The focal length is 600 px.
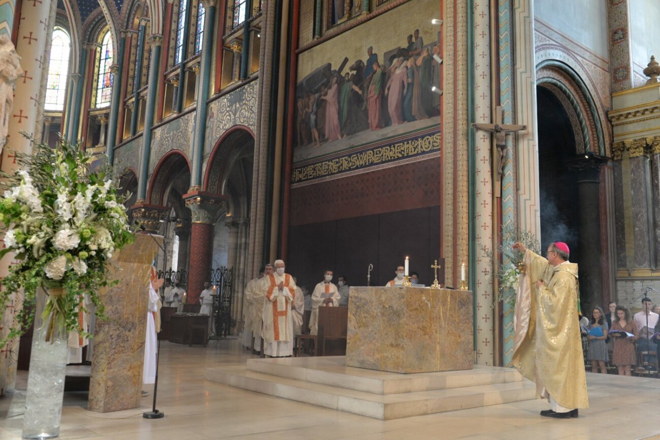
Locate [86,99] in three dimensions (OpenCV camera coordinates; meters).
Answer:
(-10.27, -5.06, 25.12)

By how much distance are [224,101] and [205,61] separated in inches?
69.8

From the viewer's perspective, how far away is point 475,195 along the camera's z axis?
9195 mm

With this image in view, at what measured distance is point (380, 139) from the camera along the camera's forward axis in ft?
37.3

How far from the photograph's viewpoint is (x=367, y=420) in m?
4.78

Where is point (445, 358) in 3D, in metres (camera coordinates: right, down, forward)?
(1.22, 1.47, 6.30)

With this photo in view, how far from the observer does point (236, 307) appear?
750 inches

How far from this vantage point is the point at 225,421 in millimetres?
4480

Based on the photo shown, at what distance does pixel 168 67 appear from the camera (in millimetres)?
19812

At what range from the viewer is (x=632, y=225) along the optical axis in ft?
43.5

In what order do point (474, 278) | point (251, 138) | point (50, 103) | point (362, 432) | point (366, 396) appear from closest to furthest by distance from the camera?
point (362, 432) < point (366, 396) < point (474, 278) < point (251, 138) < point (50, 103)

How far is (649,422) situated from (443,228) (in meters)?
4.78

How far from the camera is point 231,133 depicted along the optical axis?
1584 cm

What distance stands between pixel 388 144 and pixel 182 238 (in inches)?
605

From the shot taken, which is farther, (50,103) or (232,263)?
(50,103)

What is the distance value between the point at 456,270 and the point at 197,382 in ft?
14.1

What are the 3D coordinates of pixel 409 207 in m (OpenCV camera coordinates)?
(1.42, -0.23, 10.67)

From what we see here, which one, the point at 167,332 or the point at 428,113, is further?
the point at 167,332

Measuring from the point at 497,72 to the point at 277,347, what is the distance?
19.0 ft

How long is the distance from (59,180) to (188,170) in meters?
17.1

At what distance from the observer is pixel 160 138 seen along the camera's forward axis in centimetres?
1947

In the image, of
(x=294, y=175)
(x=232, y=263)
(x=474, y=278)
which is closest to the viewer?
(x=474, y=278)

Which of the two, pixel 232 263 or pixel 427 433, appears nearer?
pixel 427 433
